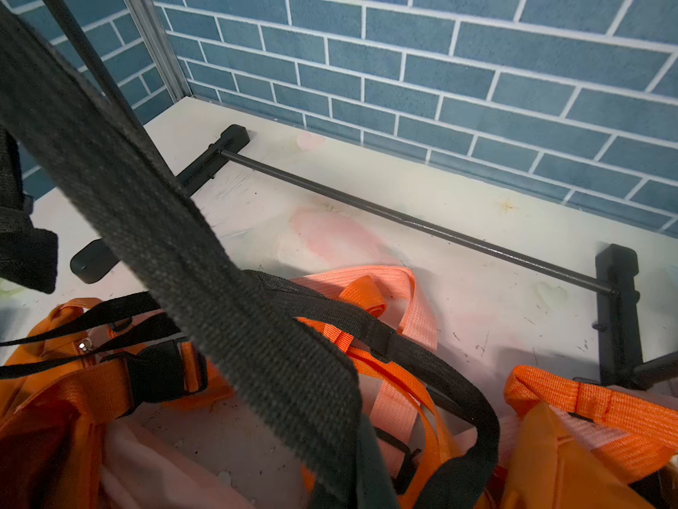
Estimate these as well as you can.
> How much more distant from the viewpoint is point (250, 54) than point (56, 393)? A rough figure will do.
324 millimeters
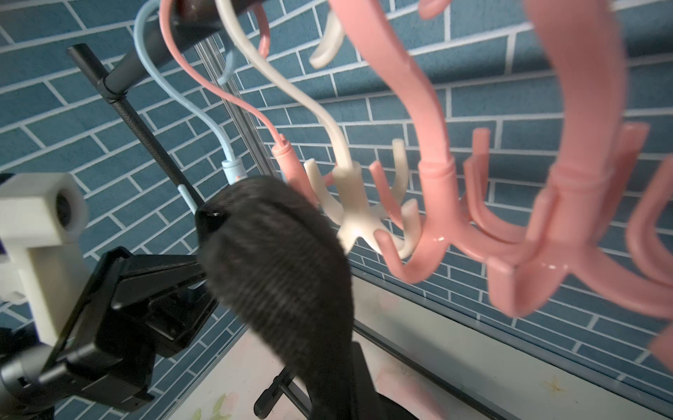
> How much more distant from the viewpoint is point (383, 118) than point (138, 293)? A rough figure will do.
233 millimeters
